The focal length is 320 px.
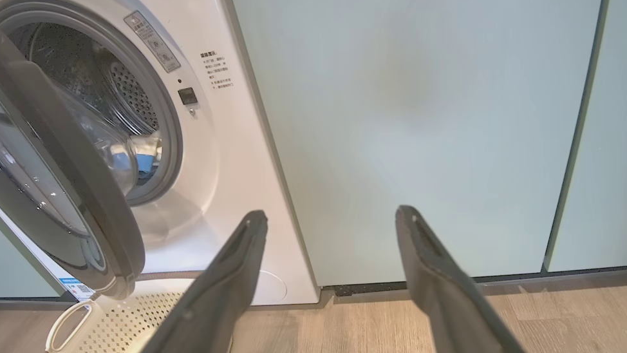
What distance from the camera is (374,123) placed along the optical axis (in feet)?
1.406

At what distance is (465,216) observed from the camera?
494 millimetres

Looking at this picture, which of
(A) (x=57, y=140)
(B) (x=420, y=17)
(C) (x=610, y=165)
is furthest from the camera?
(C) (x=610, y=165)

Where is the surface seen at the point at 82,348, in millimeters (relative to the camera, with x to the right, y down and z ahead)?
(-444, 330, 607)

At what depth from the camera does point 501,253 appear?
1.725ft

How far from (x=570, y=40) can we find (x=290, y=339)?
2.180 ft

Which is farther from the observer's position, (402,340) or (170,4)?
(402,340)

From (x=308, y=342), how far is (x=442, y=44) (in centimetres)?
57.1

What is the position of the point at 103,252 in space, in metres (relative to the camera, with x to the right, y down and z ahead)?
(-0.229, 0.083, 0.351)

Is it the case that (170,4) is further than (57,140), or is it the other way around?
(170,4)

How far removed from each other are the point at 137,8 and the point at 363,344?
644 millimetres

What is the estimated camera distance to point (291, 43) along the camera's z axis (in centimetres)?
38.7

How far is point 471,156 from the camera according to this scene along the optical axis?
43.7 cm

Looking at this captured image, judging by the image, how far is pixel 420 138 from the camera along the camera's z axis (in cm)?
43.2

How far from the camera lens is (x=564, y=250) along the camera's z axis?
19.88 inches

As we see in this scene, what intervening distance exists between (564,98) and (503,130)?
8.1 centimetres

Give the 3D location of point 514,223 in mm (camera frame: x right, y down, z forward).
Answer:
(327, 76, 489)

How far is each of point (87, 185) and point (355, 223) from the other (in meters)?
0.368

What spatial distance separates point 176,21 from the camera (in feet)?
1.276

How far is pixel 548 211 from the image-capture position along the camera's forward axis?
0.469 metres

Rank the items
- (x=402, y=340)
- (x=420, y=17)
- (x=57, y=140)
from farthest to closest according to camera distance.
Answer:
(x=402, y=340)
(x=420, y=17)
(x=57, y=140)

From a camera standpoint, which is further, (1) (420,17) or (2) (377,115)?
(2) (377,115)

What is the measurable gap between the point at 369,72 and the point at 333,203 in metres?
0.214
